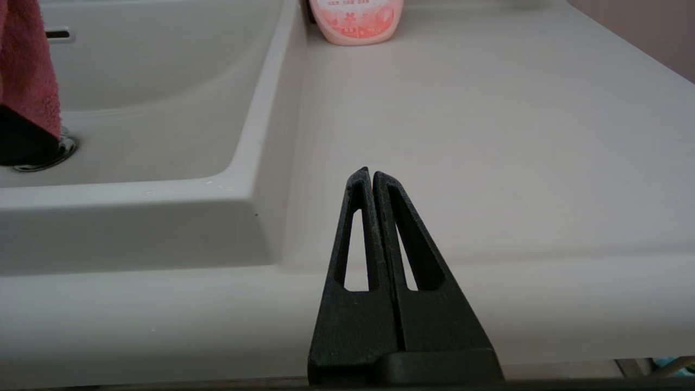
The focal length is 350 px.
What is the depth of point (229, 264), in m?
0.199
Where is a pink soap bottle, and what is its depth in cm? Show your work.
Location: (358, 22)
Edges: (317, 22), (398, 22)
Span in the image = 398 - 317 = 81 px
Actual span ≈ 9.2 cm
Distance from the camera = focal length · actual span / span in the image = 350 · 9.2 / 81 = 39.8 cm
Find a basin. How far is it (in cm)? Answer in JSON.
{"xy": [179, 69], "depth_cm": 41.7}
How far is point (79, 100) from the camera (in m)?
0.431
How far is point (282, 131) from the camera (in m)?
0.254
